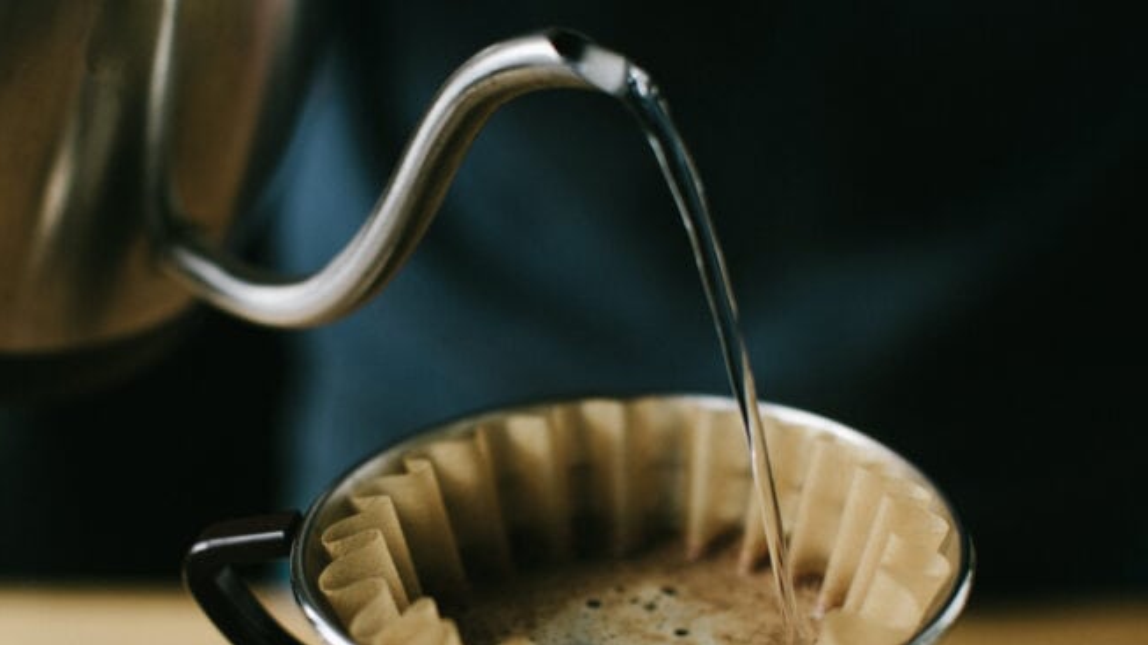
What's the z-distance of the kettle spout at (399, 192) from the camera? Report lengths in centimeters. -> 38.5
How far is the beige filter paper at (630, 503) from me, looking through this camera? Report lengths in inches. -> 16.2
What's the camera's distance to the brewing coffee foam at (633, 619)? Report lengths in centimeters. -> 40.0
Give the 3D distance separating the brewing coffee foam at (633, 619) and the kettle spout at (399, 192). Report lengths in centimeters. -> 8.4
